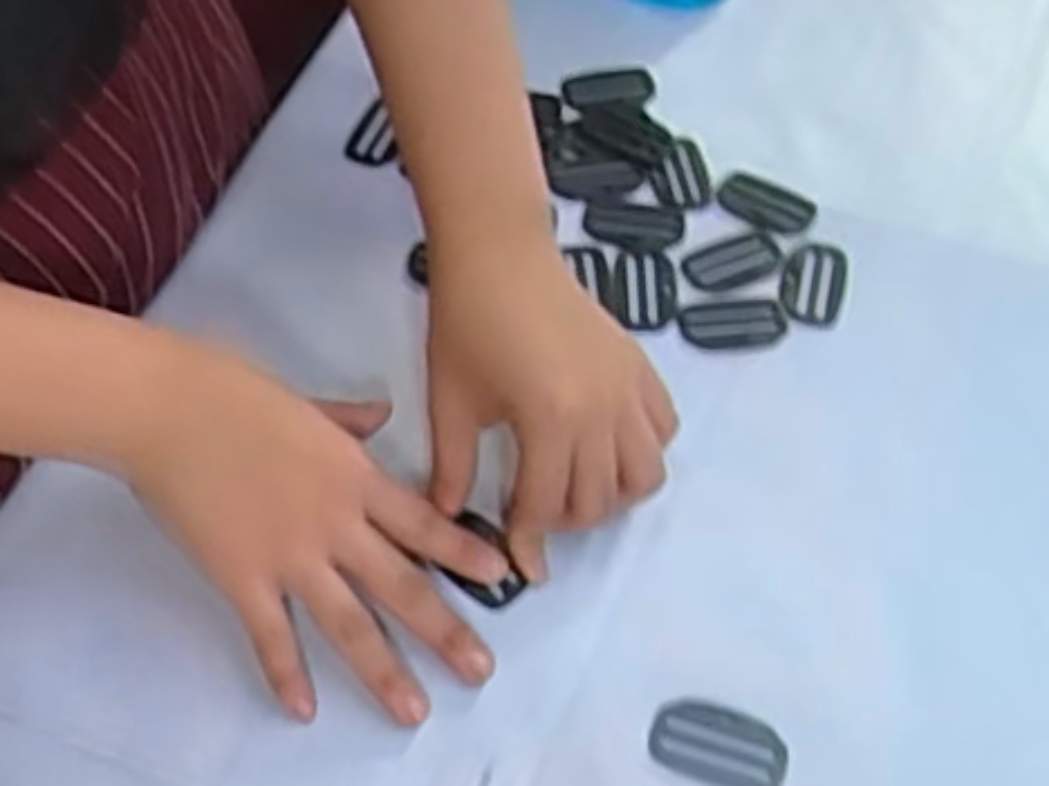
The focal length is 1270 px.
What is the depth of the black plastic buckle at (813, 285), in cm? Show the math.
Edge pixels: (813, 243), (813, 326)
Physical size: about 3.7 cm
Size in the image = 326 - 243 = 83 px
Depth = focal length * physical size / size in the image = 1270 * 3.7 / 83 = 56.6 cm
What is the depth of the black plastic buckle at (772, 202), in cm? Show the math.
Edge pixels: (718, 186), (811, 224)
Physical size: about 4.7 cm
Size in the image = sqrt((811 - 718)^2 + (224 - 186)^2) = 100 px
Depth = focal length * physical size / size in the image = 1270 * 4.7 / 100 = 59.7 cm
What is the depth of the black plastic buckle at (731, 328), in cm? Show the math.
Edge pixels: (678, 328), (787, 321)
Physical size: about 4.8 cm
Size in the image = sqrt((787 - 678)^2 + (328 - 321)^2) = 109 px
Depth = focal length * physical size / size in the image = 1270 * 4.8 / 109 = 55.9 cm
